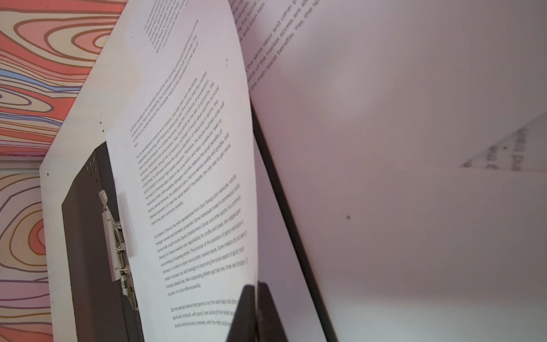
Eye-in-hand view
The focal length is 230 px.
depth to pixel (448, 181) (centimeters): 9.8
spatial distance pixel (220, 66) to pixel (143, 251) (centimeters): 19.0
estimated 3D distance, pixel (458, 59) to pixel (448, 181) (centimeters): 4.5
farther item, pixel (143, 251) vs pixel (91, 65): pixel (91, 65)
shallower of pixel (220, 66) and pixel (78, 119): pixel (220, 66)
